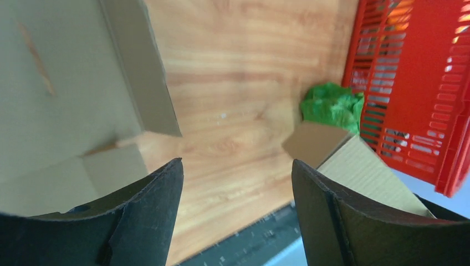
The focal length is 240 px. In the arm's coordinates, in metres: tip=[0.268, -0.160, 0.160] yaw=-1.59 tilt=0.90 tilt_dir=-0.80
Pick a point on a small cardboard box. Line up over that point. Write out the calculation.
Small cardboard box: at (361, 170)
Where the gripper would land: (146, 120)
Error right in the image ~ 0.139 m
Error up in the image ~ -0.037 m
Image right, in the arm's axes = (cos(yaw), sin(yaw)) = (cos(-1.59), sin(-1.59)) = (-0.019, -1.000)
Image up, in the arm's axes = (-sin(yaw), cos(yaw)) = (1.000, -0.019)
Move = error right * image right + error up * image up = 0.139 * (-0.019, -1.000) + (-0.037) * (1.000, -0.019) = (-0.040, -0.138) m
Target = tip + move = (0.268, -0.160) + (-0.040, -0.138) = (0.228, -0.298) m
Distance to move = sqrt((-0.040)**2 + (-0.138)**2) = 0.144 m
Lined up to begin with (within 0.02 m)? 0.144 >= 0.02, so no
